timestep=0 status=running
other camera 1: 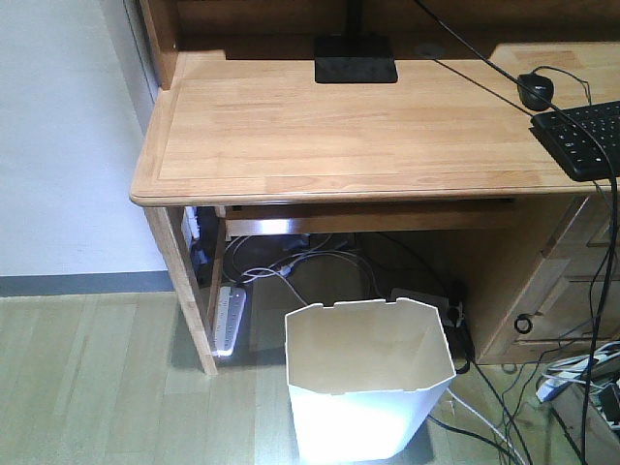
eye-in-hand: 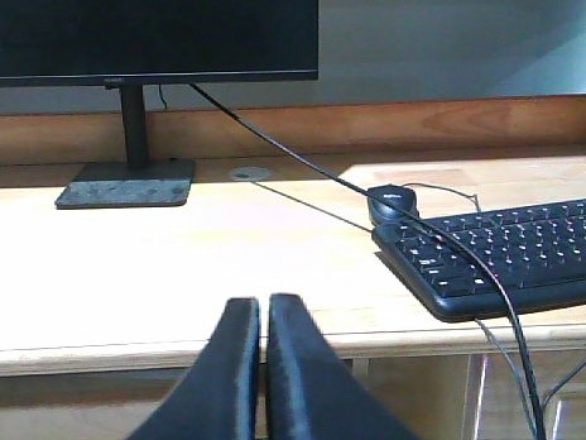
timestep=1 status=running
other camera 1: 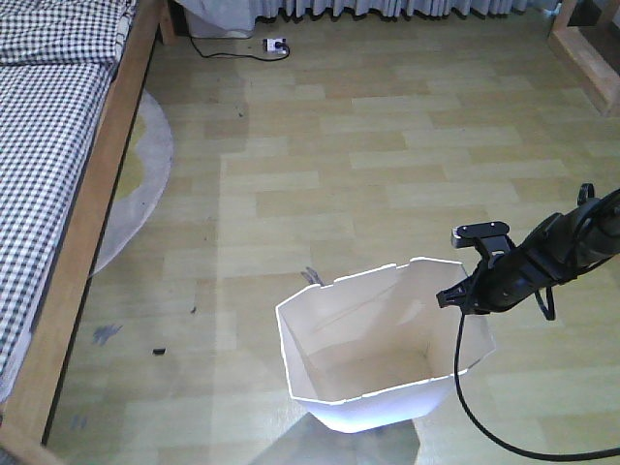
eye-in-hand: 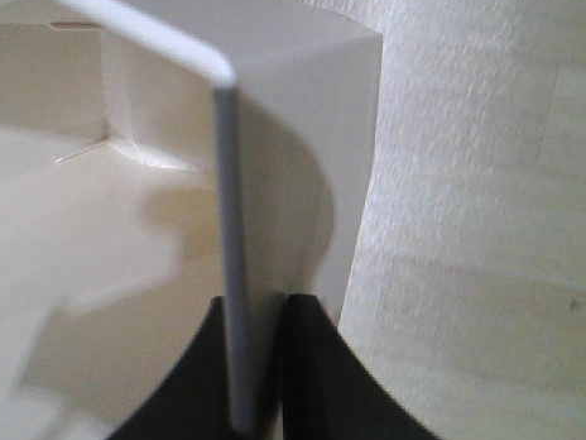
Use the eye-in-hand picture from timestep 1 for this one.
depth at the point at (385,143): 768 millimetres
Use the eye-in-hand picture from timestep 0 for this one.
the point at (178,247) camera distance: 718 millimetres
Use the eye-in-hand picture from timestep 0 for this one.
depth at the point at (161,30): 770 millimetres
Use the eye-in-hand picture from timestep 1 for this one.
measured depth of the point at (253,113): 81 millimetres
